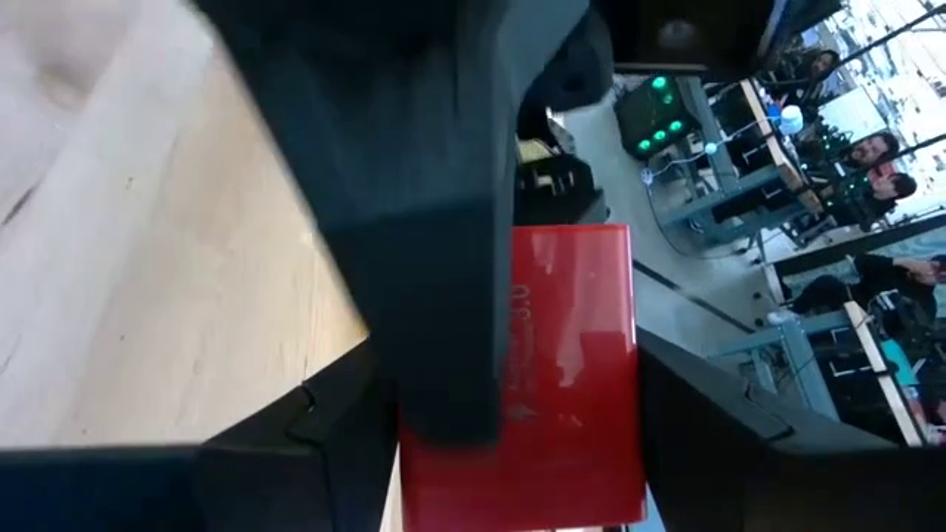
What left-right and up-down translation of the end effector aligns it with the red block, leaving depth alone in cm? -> 0.5 right and 1.1 down
